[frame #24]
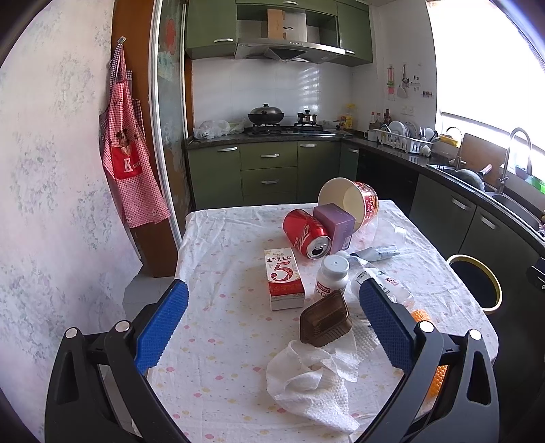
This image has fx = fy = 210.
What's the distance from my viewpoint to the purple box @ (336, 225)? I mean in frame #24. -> approx. 38.4cm
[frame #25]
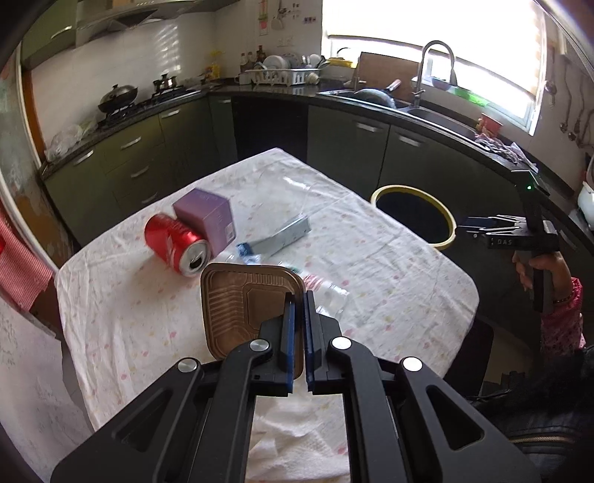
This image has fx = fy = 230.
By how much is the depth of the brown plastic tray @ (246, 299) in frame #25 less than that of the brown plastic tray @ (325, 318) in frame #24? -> 9.8cm
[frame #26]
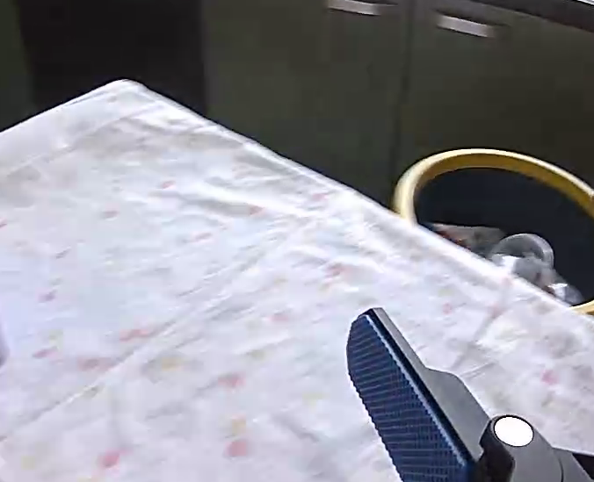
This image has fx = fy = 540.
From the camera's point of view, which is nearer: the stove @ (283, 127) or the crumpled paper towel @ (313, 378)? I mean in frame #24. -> the crumpled paper towel
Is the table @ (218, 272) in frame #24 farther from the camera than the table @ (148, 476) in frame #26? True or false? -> true
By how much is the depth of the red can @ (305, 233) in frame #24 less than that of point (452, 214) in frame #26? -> 15.2cm
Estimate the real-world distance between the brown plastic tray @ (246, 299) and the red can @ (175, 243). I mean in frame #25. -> approx. 19.8cm
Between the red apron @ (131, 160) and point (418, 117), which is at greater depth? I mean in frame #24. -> point (418, 117)
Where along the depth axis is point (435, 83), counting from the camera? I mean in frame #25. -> approx. 84.5cm
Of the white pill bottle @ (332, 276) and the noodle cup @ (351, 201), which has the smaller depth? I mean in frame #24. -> the white pill bottle
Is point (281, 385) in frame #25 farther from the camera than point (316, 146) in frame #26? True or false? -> false
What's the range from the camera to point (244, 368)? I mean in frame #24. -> approx. 22.3cm
